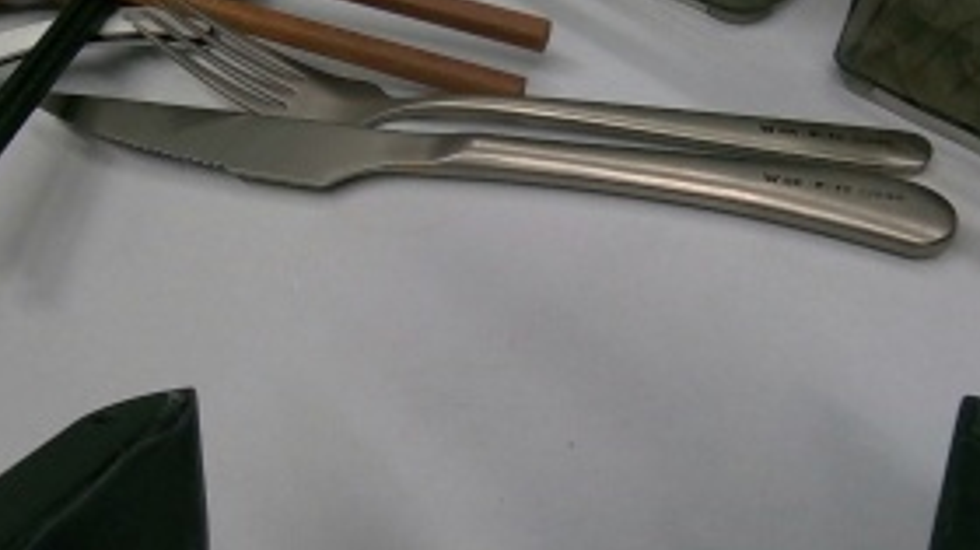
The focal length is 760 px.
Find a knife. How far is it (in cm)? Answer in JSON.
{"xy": [873, 208], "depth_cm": 15.7}
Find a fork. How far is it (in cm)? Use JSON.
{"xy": [264, 82], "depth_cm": 20.5}
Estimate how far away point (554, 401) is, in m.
0.143
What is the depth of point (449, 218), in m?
0.173
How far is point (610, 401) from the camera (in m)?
0.141
